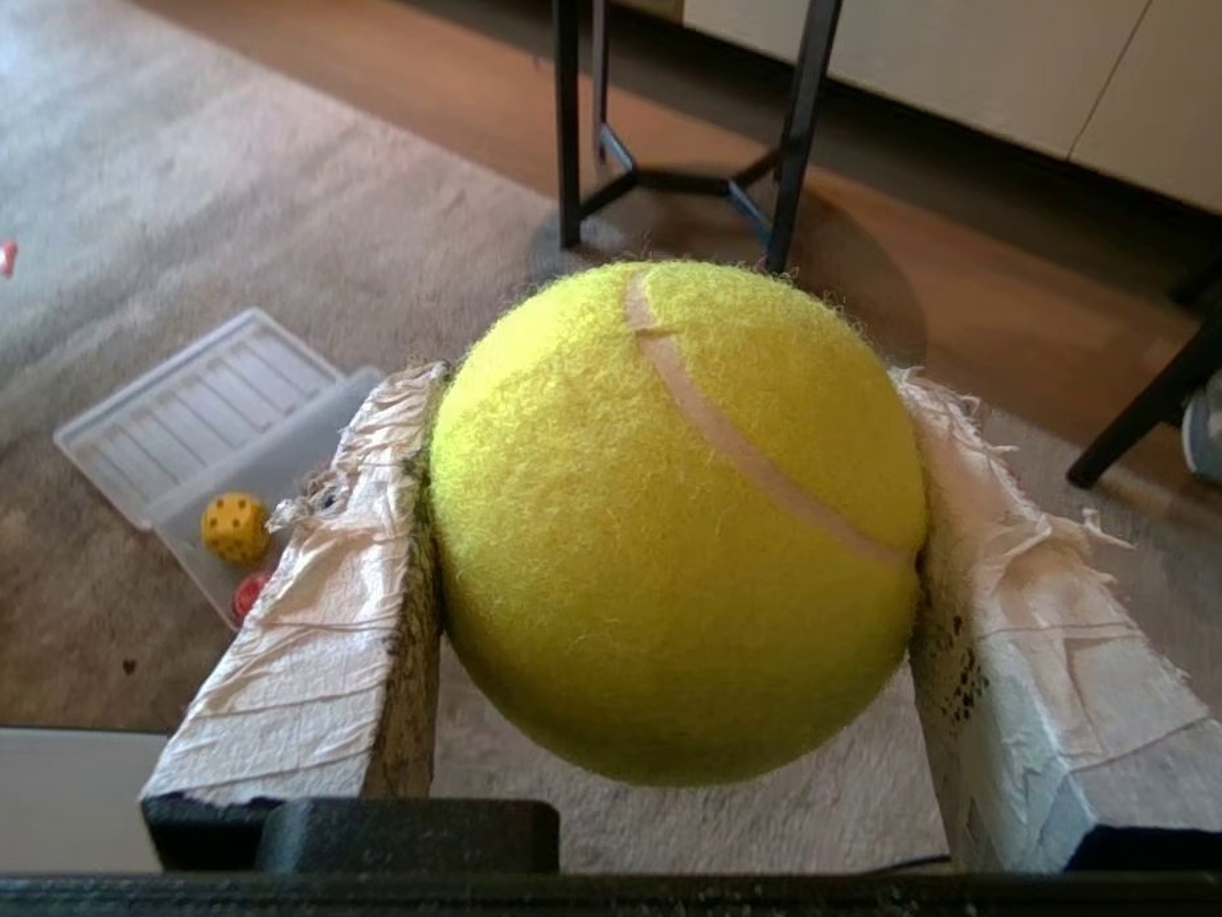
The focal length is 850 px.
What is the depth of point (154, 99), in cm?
135.8
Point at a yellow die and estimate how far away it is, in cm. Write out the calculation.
Position in the image: (234, 518)
Edge pixels: (235, 492), (235, 564)
Apparent span = 564 - 492 = 72 px
Real span ~ 7.0 cm
Distance from the camera = focal length * real span / apparent span = 850 * 7.0 / 72 = 82.6 cm
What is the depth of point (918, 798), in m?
0.731
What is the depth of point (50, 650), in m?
0.800
